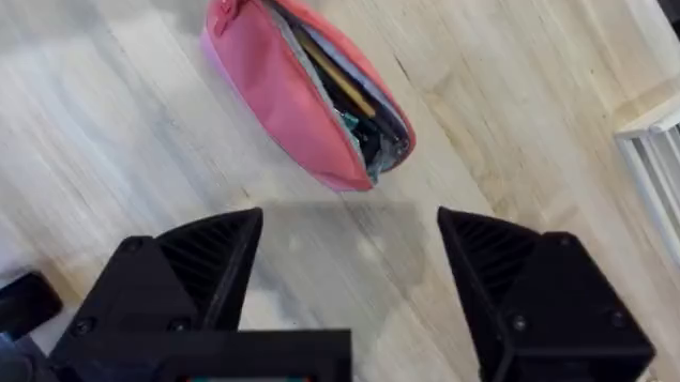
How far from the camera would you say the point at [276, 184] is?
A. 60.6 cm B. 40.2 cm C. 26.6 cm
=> B. 40.2 cm
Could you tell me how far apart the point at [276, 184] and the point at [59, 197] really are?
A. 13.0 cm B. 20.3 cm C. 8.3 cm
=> B. 20.3 cm
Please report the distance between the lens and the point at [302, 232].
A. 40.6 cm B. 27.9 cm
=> A. 40.6 cm
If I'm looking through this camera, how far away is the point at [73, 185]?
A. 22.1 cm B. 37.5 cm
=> B. 37.5 cm
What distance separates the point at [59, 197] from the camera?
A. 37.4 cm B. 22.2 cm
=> A. 37.4 cm
